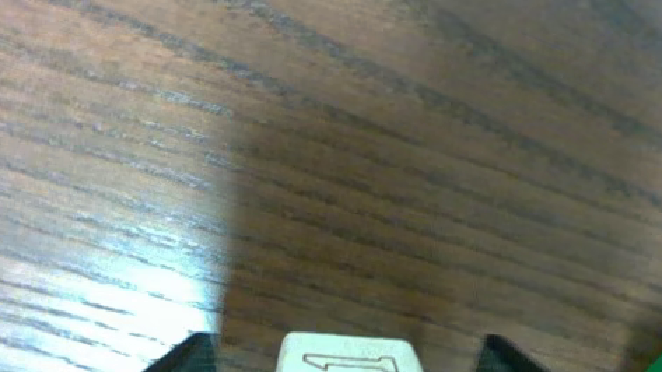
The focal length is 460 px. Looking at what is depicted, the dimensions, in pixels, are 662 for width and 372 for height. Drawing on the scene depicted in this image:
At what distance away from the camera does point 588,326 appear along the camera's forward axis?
10.9 cm

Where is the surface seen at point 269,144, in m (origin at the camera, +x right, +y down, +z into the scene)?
(-0.014, -0.009, 0.104)

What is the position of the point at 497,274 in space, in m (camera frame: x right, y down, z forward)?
(0.040, 0.021, 0.107)

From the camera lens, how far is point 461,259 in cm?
10.7

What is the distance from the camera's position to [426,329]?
108 millimetres

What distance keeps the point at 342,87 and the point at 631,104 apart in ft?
0.226

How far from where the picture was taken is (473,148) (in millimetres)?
105

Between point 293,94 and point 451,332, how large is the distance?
0.221 feet

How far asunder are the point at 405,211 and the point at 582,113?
4.8cm

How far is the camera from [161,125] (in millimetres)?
104

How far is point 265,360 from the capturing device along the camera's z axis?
0.107 metres

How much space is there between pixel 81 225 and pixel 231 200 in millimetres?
35

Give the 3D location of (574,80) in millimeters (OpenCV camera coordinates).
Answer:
(57, -25, 105)

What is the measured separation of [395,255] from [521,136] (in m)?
0.041

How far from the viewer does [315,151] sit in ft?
0.344

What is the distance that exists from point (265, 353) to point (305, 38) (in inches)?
2.89

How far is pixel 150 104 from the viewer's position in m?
0.103

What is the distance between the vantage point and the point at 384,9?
10.3cm
